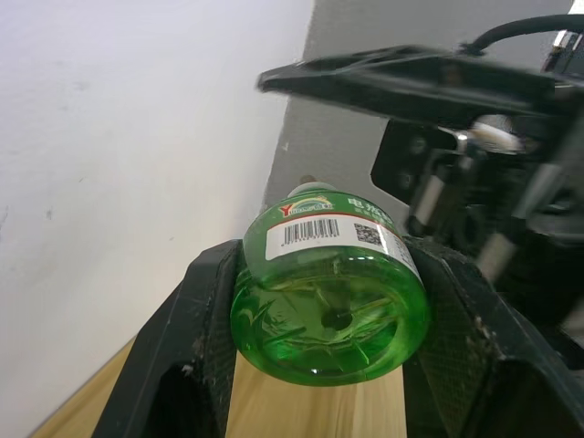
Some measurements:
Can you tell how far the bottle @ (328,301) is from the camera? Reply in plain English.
From where the picture was taken, the bottle @ (328,301) is about 7.4 centimeters away.
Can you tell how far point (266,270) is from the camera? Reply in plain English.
From where the picture was taken, point (266,270) is about 7.2 centimeters away.
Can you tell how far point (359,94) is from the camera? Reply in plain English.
From where the picture was taken, point (359,94) is about 8.6 centimeters away.
